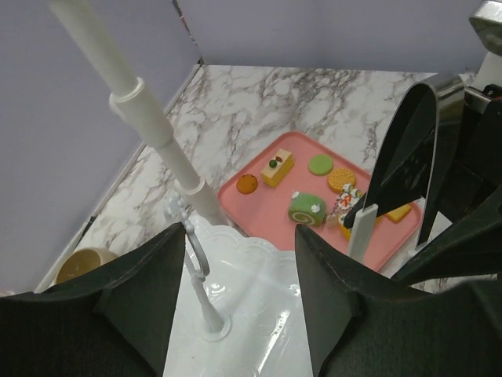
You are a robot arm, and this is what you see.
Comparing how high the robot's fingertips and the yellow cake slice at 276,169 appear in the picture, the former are lower.
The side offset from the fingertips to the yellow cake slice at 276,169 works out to 1.9 inches to the right.
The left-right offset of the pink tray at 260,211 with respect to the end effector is 0.8 inches to the right.
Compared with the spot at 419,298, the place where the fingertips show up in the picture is higher.
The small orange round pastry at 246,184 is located 17.3 inches from the end effector's fingertips.
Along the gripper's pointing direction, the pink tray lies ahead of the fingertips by 9.8 inches.
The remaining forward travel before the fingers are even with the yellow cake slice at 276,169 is 12.1 inches.
